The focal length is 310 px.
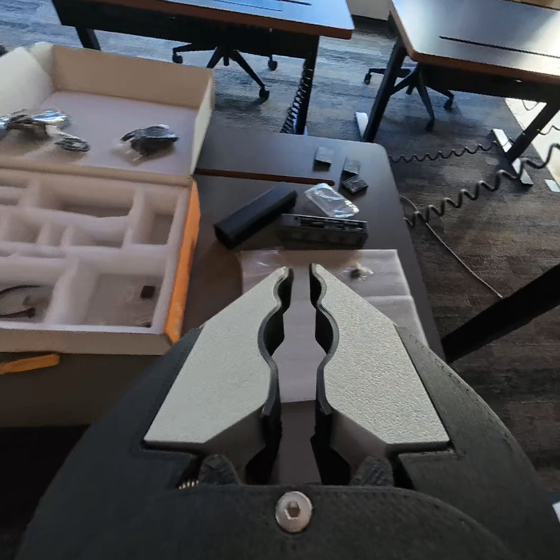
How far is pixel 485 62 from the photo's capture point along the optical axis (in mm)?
1248

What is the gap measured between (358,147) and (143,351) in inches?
27.00

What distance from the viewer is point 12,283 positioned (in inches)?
19.77

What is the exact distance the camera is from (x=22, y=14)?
90.58 inches

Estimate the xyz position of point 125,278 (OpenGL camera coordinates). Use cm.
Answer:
(-24.9, 0.1, -52.7)

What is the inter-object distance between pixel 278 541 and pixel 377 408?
34 mm

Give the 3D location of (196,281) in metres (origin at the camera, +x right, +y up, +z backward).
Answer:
(-0.141, -0.005, -0.546)

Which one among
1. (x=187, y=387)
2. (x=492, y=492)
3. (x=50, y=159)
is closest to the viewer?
(x=492, y=492)

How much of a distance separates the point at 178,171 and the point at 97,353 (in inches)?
12.81

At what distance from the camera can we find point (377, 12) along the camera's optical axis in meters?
2.80

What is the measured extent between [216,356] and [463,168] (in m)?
2.35

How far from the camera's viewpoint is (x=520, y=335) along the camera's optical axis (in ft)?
4.40

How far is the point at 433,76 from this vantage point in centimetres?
134.6

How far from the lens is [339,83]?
90.97 inches

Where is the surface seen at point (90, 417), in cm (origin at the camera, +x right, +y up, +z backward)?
(-25.0, -18.5, -42.1)

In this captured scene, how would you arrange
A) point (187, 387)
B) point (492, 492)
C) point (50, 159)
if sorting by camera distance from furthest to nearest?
point (50, 159) > point (187, 387) > point (492, 492)

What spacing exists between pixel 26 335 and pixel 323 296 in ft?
1.49

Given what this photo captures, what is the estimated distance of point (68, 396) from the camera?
434 millimetres

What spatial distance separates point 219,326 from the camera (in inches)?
3.85

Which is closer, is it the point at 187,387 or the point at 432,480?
the point at 432,480

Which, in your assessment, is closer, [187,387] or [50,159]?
[187,387]

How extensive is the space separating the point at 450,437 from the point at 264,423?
0.133ft

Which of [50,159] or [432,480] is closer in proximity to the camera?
[432,480]
